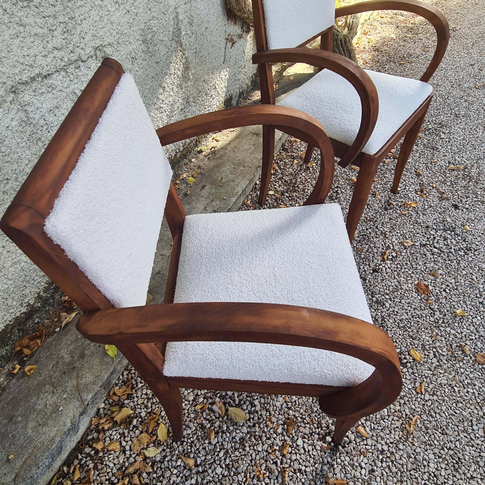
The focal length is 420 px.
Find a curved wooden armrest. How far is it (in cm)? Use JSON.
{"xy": [263, 331], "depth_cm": 66.2}
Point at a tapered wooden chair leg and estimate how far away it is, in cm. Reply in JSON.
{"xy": [156, 381], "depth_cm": 87.5}
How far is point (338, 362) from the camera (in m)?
0.81
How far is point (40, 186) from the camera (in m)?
0.60
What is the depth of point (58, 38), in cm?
114.4
